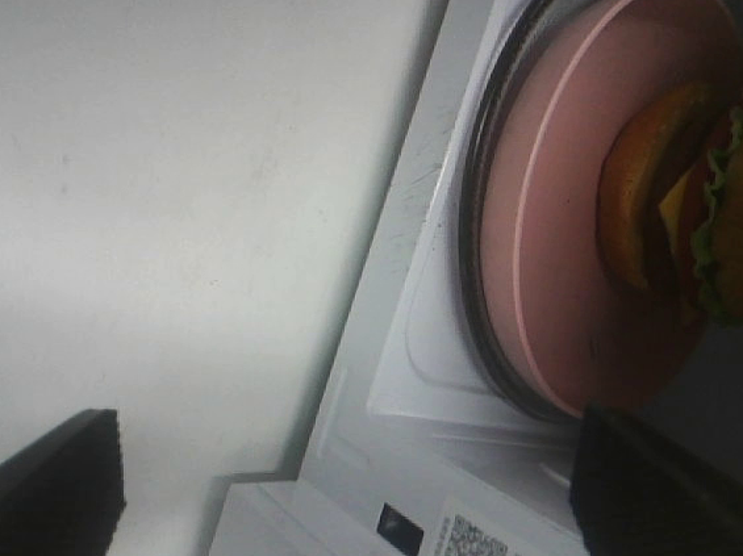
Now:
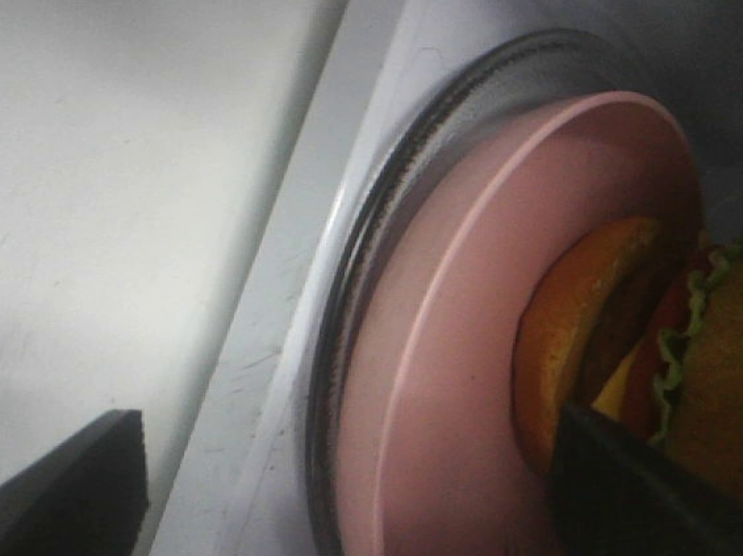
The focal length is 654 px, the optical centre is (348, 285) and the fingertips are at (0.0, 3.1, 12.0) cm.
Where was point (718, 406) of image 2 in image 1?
out of view
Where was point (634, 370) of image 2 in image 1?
[690, 182]
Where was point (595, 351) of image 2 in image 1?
[661, 174]
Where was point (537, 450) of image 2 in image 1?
[615, 253]
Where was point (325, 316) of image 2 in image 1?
[470, 143]
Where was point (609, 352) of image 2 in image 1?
[672, 173]
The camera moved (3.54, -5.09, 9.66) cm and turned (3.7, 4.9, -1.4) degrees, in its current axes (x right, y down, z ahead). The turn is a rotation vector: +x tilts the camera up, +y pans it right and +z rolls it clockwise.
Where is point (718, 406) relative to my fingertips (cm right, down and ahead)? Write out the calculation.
In image 1: out of view, so can't triangulate
Estimated depth: about 19.6 cm
Right of the camera: about 10.9 cm
Down from the camera: about 3.6 cm
Offset = (right, down, depth) - fingertips = (10.9, 3.6, 19.6) - (0.0, 3.1, 12.0) = (10.9, 0.5, 7.6) cm
Between the fingers? no
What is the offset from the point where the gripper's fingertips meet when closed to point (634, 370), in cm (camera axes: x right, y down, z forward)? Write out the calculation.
In image 1: (690, 182)
Lens distortion: small
With the camera's turn undone = (690, 182) rotated by (-3.7, -4.9, 1.4) degrees = (621, 235)
Disparity in y = 235 - 370 = -135 px
Pixels from centre = 235 - 285 = -50 px
Depth = (focal length * move down - pixels from centre * move ahead) / disparity = (654 * (-5.09) - (-50) * 9.66) / (-135) = (-3328.86 - (-483)) / (-135) = -2845.86 / (-135) = 21.1 cm
Right of the camera = (x - centre x) * depth / focal length = (634 - 348) * 21.1 / 654 = 9.2 cm
Down from the camera = (y - centre y) * depth / focal length = (370 - 285) * 21.1 / 654 = 2.7 cm
Offset = (right, down, depth) - fingertips = (9.2, 2.7, 21.1) - (0.0, 3.1, 12.0) = (9.2, -0.4, 9.1) cm
Between the fingers? no
